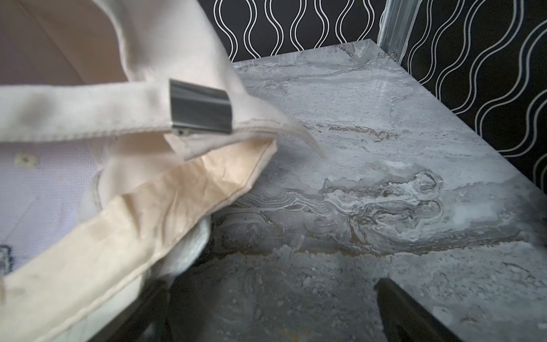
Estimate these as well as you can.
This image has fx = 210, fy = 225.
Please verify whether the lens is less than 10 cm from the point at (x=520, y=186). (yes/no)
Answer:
No
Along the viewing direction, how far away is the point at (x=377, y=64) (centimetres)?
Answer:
Approximately 34.5 cm
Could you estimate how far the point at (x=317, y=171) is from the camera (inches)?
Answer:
Approximately 8.4 in
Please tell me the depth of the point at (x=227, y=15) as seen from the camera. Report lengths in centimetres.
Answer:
Approximately 36.6 cm
